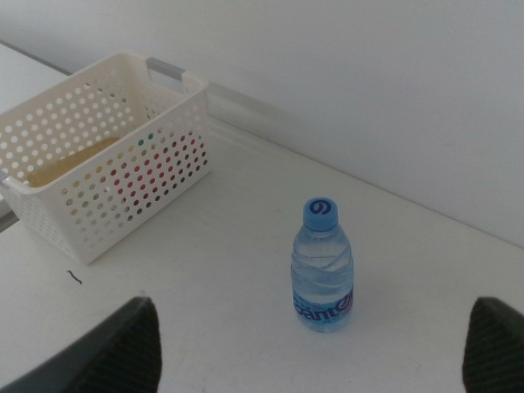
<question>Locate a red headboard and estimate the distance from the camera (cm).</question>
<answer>I can't tell, because I don't see any red headboard.</answer>
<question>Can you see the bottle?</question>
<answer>Yes</answer>
